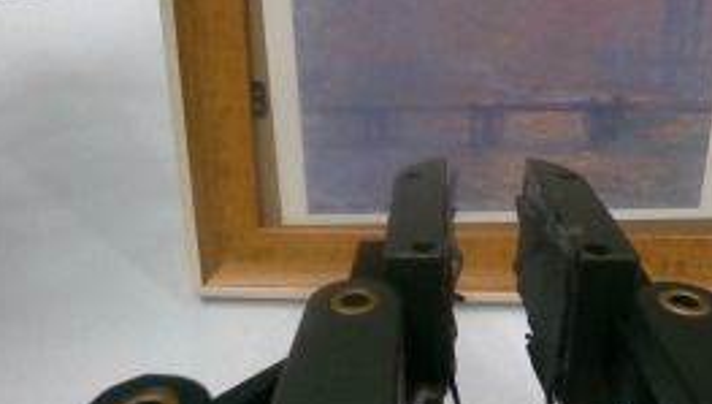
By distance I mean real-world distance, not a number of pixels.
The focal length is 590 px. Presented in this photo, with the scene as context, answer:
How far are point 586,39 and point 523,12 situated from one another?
0.081ft

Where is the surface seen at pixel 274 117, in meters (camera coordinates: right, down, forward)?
(-0.031, -0.033, 0.234)

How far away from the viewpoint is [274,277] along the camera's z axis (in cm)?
25.3

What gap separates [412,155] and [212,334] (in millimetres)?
106

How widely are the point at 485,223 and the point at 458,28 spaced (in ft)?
0.253

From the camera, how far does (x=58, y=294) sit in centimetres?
26.2

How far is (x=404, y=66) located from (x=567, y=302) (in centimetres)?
15.4

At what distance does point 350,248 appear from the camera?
24.6 centimetres

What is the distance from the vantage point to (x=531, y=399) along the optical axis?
211 millimetres

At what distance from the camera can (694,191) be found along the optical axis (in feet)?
0.705

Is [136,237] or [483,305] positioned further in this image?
[136,237]

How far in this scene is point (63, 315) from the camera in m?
0.254

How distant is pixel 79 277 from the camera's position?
0.268m

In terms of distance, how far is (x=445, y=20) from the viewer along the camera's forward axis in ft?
0.679

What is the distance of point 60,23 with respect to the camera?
0.454 metres

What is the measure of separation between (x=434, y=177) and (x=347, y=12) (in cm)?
12.6

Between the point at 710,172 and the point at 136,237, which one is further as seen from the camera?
the point at 136,237

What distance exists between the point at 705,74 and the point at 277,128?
162mm

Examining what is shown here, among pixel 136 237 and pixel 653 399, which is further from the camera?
pixel 136 237

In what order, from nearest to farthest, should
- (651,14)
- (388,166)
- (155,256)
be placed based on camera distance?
(651,14) < (388,166) < (155,256)

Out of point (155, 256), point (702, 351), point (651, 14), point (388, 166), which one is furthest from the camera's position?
point (155, 256)

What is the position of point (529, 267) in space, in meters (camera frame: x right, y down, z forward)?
(0.030, 0.011, 0.098)

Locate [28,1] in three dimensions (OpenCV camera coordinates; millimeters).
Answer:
(-252, -156, 484)
